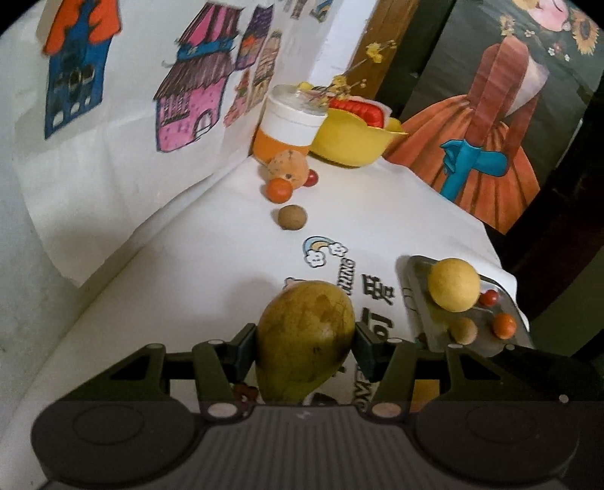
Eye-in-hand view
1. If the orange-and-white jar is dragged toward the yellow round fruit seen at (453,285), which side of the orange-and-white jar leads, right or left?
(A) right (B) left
(A) right
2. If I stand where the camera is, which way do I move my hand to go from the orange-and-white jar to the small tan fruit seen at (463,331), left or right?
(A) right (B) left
(A) right
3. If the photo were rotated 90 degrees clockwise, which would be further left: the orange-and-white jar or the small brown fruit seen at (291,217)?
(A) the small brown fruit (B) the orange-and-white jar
(A) the small brown fruit
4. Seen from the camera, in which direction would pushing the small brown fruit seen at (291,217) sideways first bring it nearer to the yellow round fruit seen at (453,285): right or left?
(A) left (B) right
(B) right
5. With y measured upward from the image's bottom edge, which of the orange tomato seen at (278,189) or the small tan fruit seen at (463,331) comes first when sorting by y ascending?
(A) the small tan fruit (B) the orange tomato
(A) the small tan fruit
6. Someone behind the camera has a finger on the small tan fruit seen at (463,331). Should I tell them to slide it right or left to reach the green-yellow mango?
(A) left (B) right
(A) left
